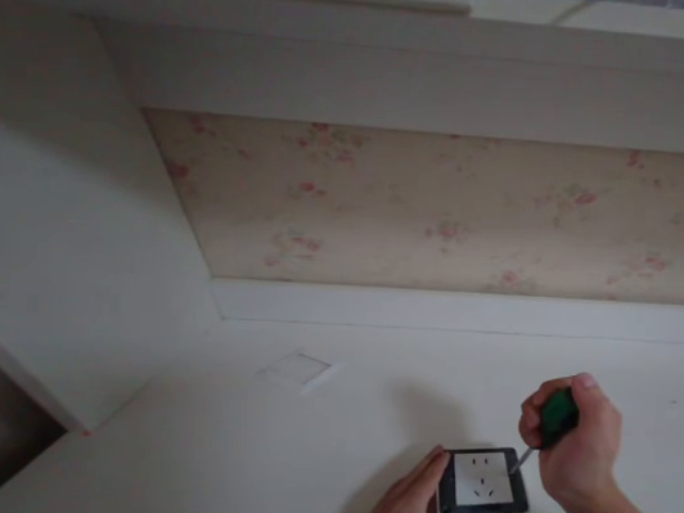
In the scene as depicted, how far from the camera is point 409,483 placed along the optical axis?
341mm

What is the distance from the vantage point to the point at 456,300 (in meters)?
0.652

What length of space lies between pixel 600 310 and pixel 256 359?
559 mm

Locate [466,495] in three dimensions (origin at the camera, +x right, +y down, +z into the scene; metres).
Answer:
(0.109, 0.299, 0.327)

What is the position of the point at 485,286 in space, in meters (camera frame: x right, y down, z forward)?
(0.236, 0.063, 0.636)

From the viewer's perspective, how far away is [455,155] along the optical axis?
52.7 cm

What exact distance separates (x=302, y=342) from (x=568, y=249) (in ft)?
1.512

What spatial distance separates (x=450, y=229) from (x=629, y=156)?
10.80 inches

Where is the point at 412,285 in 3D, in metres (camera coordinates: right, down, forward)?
(0.117, 0.063, 0.674)

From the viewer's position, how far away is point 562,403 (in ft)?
0.767

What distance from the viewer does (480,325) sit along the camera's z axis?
0.613 metres

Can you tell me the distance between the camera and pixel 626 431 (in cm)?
44.4

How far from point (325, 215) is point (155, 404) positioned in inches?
15.81

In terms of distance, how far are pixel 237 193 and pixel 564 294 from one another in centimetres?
53.8

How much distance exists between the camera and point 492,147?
0.511 m

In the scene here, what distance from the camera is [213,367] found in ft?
2.124

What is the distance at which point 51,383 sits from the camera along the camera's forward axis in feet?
1.984
